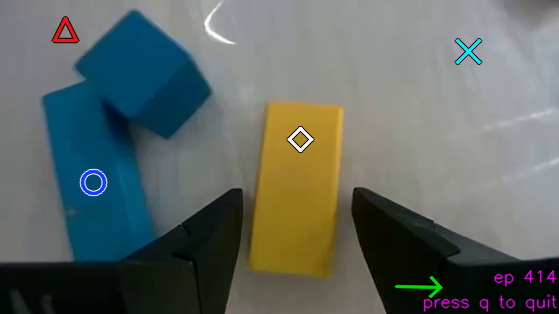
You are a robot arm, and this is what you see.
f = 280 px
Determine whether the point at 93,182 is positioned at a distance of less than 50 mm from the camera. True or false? False
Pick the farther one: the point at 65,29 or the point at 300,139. The point at 65,29
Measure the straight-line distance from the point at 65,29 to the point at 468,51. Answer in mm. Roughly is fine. Approximately 176 mm
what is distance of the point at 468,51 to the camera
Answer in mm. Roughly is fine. Approximately 117 mm
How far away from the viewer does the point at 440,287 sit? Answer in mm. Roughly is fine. Approximately 60 mm
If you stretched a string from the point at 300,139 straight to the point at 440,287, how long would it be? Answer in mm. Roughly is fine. Approximately 63 mm
